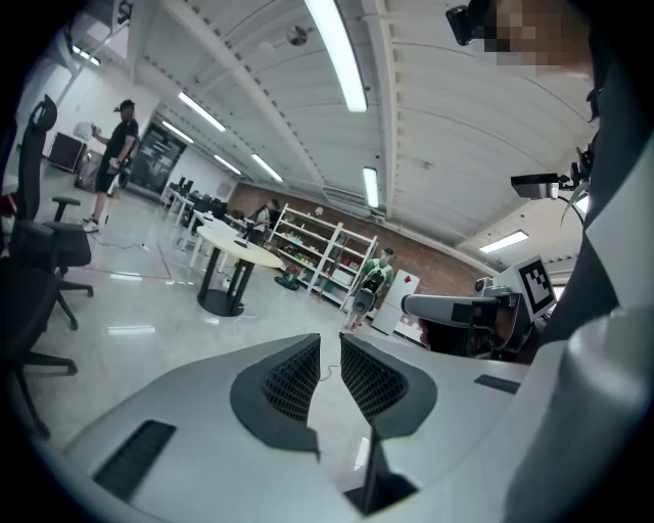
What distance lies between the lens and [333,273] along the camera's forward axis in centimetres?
374.5

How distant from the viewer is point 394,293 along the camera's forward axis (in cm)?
324.8

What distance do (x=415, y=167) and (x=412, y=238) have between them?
213.9cm

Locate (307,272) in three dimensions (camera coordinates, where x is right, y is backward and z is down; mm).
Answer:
(-608, -4337, 310)

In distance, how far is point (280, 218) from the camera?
178.81 inches

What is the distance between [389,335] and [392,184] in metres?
3.167

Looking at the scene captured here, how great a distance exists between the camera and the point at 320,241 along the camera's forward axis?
4546mm

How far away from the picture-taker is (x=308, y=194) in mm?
5093

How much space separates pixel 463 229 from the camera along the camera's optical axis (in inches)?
104.13

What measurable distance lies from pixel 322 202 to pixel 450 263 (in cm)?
414.5

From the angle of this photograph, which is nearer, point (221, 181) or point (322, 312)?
point (322, 312)

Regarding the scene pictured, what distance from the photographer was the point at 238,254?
3.696ft

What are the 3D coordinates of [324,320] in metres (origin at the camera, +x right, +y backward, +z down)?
(-0.071, -2.611, 1.038)

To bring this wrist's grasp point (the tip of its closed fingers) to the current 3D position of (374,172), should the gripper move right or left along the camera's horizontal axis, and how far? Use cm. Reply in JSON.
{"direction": "right", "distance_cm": 67.3}

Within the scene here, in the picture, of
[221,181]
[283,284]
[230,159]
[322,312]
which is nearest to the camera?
[322,312]

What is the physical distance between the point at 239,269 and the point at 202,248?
6.229ft

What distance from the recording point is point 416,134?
1.400m

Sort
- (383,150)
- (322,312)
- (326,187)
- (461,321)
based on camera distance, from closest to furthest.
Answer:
(461,321) → (383,150) → (322,312) → (326,187)

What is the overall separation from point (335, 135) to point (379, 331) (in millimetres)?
3975

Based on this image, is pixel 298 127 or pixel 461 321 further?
pixel 298 127

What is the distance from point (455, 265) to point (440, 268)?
1.350ft

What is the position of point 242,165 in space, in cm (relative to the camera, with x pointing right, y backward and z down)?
(-329.4, -493.5, -367.5)

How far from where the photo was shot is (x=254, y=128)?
2.519 meters

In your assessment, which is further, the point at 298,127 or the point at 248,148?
the point at 248,148

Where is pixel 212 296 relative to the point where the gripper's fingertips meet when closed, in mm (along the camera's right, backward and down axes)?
(-1359, -1413, 358)

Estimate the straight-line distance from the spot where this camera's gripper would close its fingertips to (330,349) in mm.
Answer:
1989

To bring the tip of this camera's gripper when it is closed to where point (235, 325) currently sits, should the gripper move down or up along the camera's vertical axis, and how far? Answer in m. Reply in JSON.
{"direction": "down", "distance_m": 0.587}
